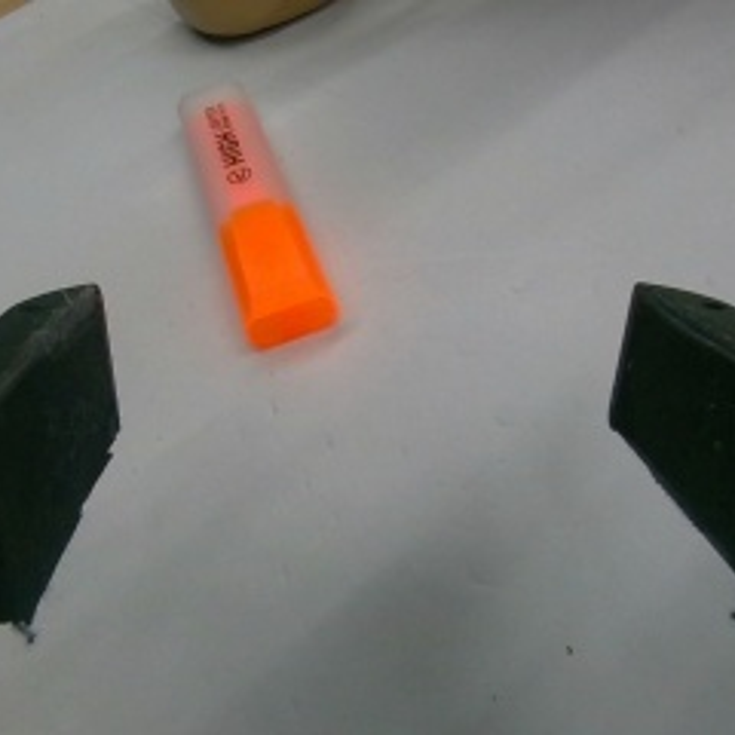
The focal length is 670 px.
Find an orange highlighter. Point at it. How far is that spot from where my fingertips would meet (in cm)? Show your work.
Where the fingertips would meet: at (360, 339), depth ≈ 10.8 cm
Orange highlighter: at (283, 289), depth ≈ 16.8 cm
Forward = object depth - fingertip depth = 16.8 - 10.8 = 6.0 cm
Right of the fingertips ≈ -1.7 cm
Down from the fingertips ≈ -1.5 cm
Distance = √(forward² + right² + down²) = √(6.0² + (-1.7)² + (-1.5)²) = 6.4 cm
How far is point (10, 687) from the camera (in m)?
0.13
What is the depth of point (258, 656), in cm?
12.6
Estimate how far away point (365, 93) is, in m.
0.24
